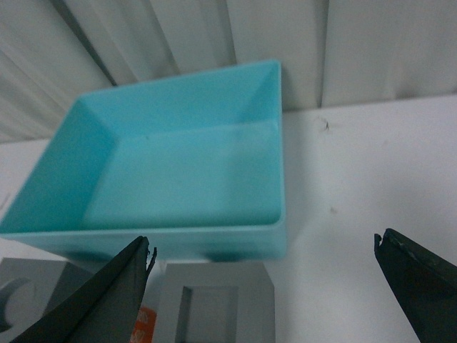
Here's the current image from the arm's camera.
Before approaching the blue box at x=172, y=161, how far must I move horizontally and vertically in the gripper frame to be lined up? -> left: 9.9 cm; down: 13.8 cm
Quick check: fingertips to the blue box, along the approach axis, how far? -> 32.6 cm
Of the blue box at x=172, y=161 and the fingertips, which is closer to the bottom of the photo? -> the fingertips
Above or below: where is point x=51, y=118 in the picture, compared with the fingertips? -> above
